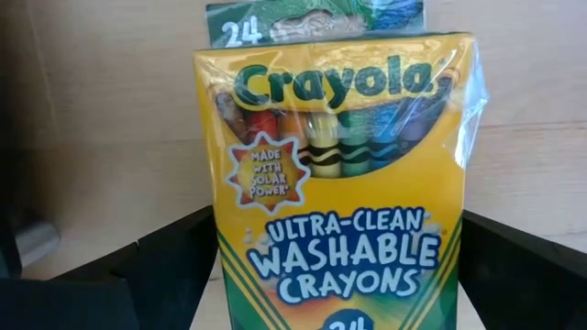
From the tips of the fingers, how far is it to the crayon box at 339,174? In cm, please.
3.7
